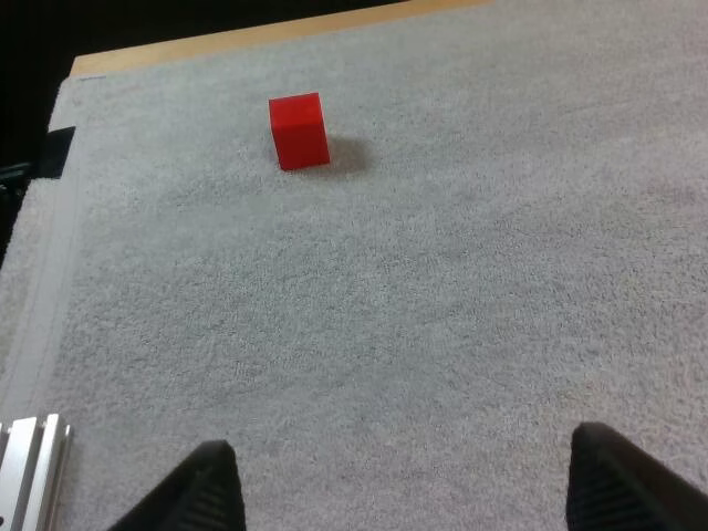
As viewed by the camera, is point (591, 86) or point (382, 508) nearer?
point (382, 508)

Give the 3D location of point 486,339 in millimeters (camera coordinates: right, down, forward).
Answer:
(65, 34, 372)

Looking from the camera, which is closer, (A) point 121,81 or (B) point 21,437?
(B) point 21,437

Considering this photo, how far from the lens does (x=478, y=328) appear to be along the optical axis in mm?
378

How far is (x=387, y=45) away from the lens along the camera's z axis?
60.7 cm

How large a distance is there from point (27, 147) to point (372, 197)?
0.302 meters

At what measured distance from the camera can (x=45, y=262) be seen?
0.455m

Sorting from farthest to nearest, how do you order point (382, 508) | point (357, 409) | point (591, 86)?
1. point (591, 86)
2. point (357, 409)
3. point (382, 508)

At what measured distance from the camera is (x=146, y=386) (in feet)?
1.229

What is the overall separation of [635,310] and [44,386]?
1.089 feet

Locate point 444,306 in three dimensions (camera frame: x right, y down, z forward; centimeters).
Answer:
(4.4, 1.7, 39.1)

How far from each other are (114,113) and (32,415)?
0.995 feet

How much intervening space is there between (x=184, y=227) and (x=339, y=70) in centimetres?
21.5

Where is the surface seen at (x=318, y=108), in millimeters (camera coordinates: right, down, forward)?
(-36, -121, 485)

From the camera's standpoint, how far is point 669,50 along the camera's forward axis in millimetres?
544

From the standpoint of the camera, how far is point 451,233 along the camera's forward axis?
0.433m

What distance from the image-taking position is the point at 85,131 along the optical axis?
22.21 inches

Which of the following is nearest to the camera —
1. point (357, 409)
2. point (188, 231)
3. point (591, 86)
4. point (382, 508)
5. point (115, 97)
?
point (382, 508)

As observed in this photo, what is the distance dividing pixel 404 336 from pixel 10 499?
213 mm

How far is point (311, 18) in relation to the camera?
66.2 centimetres

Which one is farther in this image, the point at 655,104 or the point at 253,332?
the point at 655,104

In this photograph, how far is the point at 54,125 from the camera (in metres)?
0.575

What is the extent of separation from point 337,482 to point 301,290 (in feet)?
0.429
